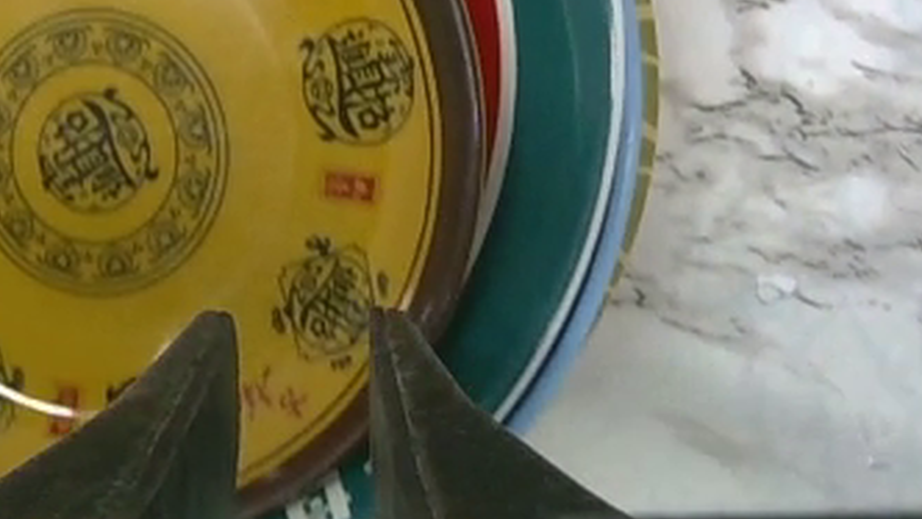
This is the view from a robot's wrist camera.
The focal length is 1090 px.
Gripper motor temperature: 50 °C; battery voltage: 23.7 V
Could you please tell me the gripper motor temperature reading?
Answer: 50 °C
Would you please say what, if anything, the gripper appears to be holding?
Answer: Nothing clearly held; its fingers are over the dishes
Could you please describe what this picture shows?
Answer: Two dark gripper fingers reach over a stack of colourful round dishes, with a yellow, brown-rimmed one with dark decorative emblems on top, on a pale surface with grey veining.
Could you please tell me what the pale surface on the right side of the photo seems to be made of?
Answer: Marble or a marble-look material
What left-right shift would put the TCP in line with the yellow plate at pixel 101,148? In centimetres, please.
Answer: 4.0 to the left
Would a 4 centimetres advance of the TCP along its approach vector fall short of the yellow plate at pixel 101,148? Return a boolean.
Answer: True
